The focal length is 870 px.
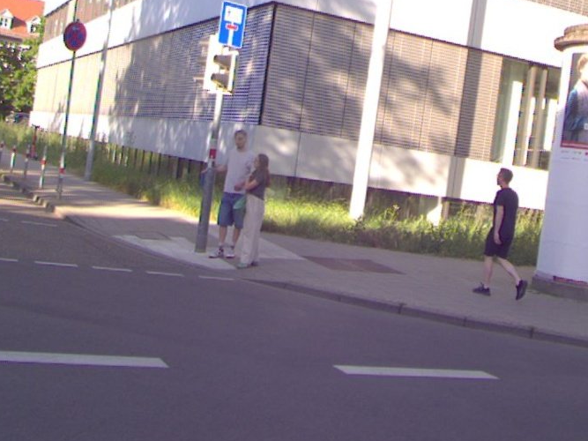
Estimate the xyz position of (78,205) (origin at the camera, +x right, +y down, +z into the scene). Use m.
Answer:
(-4.25, -0.30, 17.73)

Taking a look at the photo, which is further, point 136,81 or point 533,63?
point 136,81

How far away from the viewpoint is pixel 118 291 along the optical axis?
9.20m

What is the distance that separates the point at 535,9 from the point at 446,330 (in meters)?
18.0

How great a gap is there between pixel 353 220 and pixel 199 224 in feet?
11.4

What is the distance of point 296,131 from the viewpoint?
23.0m

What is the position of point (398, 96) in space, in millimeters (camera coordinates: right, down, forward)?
(2954, -3356, 24098)

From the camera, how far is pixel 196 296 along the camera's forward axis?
9.57 meters

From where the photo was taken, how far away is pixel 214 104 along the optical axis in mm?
26180

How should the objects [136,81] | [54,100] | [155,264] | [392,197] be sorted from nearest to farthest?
[155,264]
[392,197]
[136,81]
[54,100]

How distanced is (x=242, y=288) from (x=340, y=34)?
543 inches

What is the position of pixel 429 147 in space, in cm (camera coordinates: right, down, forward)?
(391, -201, 2465)

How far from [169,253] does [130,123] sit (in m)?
23.4

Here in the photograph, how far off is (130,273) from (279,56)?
12.9m

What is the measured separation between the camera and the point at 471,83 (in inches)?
982

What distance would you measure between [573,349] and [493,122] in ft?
54.2

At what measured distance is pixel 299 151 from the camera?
75.3 ft

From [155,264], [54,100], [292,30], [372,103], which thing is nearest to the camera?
[155,264]

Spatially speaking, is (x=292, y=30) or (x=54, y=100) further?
(x=54, y=100)

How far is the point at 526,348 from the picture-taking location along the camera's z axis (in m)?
9.34

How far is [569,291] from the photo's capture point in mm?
13122

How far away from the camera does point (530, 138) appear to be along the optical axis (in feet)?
89.3

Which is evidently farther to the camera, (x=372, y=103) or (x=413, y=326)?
(x=372, y=103)
